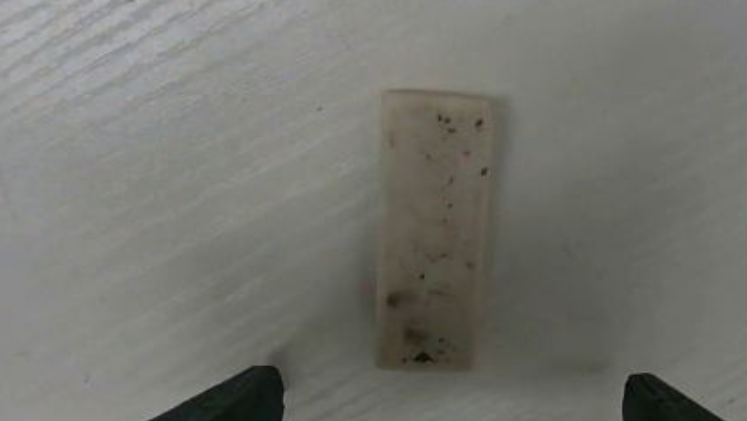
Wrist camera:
* **axial distance tip to the speckled white eraser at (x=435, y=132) (cm):** 2.0
